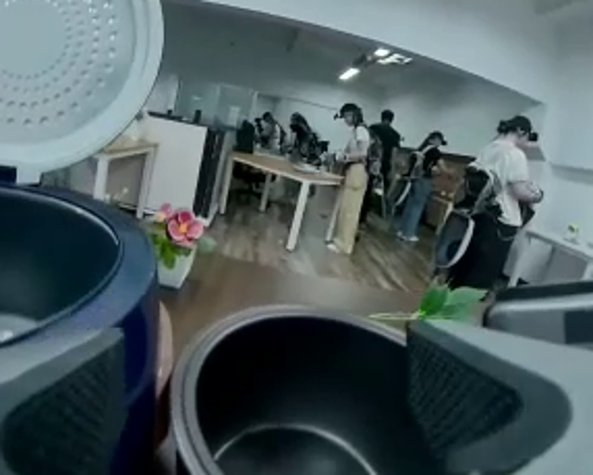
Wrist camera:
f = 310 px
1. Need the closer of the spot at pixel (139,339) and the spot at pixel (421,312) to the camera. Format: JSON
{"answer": "spot at pixel (139,339)"}
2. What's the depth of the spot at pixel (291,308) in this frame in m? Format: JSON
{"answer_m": 0.305}
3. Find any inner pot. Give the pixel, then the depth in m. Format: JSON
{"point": [303, 461], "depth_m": 0.297}
